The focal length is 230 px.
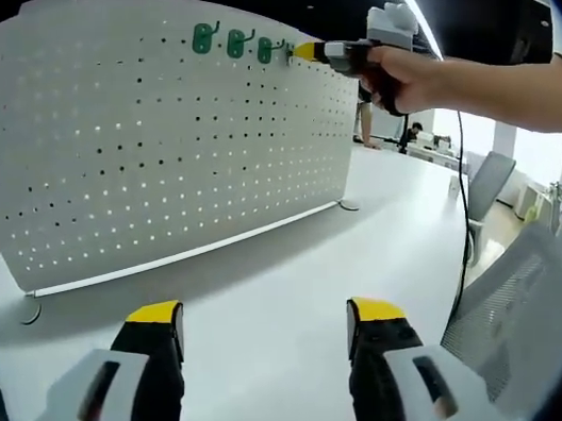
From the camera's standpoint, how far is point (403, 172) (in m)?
1.046

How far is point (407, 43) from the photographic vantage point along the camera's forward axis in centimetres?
19.8

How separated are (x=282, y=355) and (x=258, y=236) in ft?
0.782

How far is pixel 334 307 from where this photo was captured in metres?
0.266

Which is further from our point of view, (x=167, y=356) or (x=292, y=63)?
(x=292, y=63)

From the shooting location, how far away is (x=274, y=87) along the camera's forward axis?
32.0 centimetres

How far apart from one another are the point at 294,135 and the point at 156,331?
0.372 m

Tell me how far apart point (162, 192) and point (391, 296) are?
34.9 centimetres

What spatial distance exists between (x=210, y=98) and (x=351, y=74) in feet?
0.682

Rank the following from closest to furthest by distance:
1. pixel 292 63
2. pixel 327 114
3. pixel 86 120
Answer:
pixel 86 120 → pixel 292 63 → pixel 327 114

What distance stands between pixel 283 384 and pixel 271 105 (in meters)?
0.369

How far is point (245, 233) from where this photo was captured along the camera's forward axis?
1.290ft

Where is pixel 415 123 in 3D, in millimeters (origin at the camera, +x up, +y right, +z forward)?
(1830, 2997, 4033)

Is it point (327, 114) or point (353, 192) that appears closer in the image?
point (327, 114)

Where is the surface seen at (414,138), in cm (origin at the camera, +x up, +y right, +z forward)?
(128.6, 252.3, 351.7)

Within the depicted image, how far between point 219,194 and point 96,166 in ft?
0.601

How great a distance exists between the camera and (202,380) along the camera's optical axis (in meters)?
0.159

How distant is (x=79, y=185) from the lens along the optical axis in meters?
0.180

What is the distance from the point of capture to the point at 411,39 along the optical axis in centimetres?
19.4

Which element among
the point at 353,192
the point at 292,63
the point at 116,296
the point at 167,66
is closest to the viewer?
the point at 167,66

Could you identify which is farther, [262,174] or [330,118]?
[330,118]

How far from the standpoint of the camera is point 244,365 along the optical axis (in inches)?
7.22

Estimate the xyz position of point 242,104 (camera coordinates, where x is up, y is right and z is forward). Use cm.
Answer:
(15.1, -5.4, 29.3)
